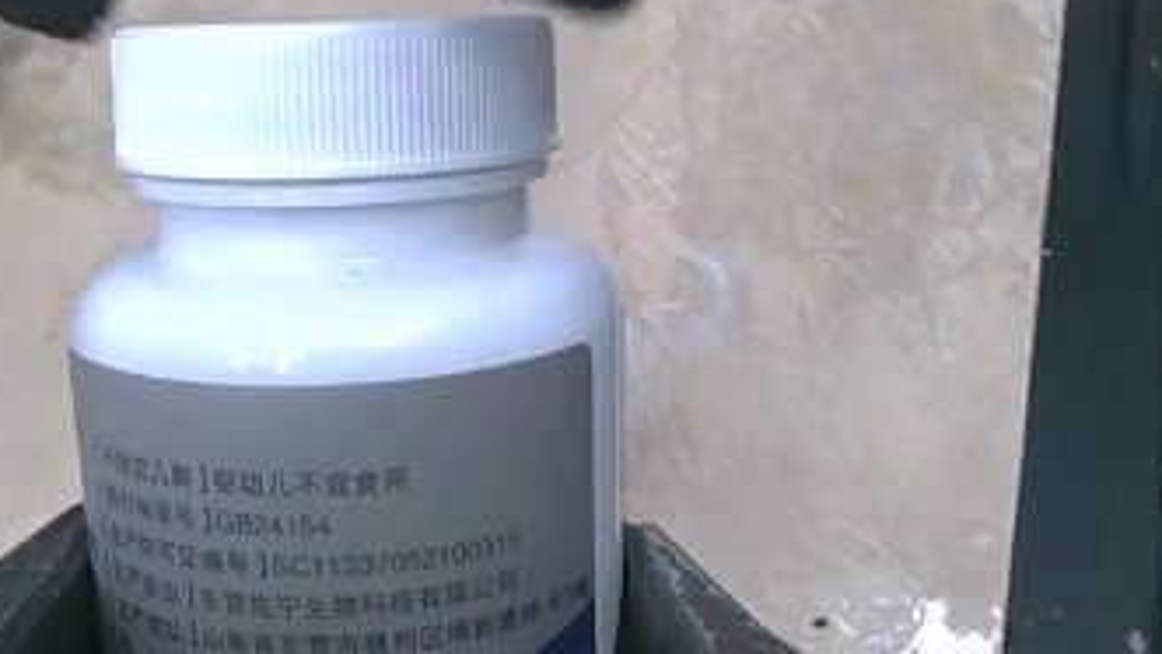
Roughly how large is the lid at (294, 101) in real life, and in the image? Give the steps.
Actual span ≈ 3.6 cm
Edges: (113, 107), (554, 94)
Span in pixels = √((554 - 113)² + (107 - 94)²) = 441 px
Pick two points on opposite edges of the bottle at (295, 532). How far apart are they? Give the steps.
Actual span ≈ 4.5 cm
Edges: (94, 538), (618, 523)
Span in pixels = √((618 - 94)² + (538 - 523)²) = 524 px
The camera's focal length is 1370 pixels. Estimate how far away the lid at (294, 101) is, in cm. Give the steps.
Depth = focal length · actual span / span in pixels = 1370 · 3.6 / 441 = 11.2 cm
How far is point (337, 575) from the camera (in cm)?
10.5
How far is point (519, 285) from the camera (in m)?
0.108
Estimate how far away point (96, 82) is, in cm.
38.8
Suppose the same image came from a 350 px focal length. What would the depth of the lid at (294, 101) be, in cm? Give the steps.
Depth = focal length · actual span / span in pixels = 350 · 3.6 / 441 = 2.9 cm
